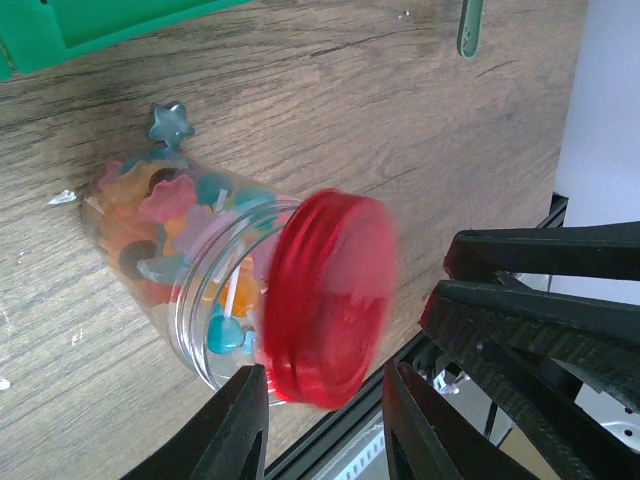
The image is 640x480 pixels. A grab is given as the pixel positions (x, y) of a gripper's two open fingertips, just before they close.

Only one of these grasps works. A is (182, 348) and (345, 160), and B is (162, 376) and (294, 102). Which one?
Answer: A

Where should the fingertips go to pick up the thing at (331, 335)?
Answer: [[260, 385], [350, 164]]

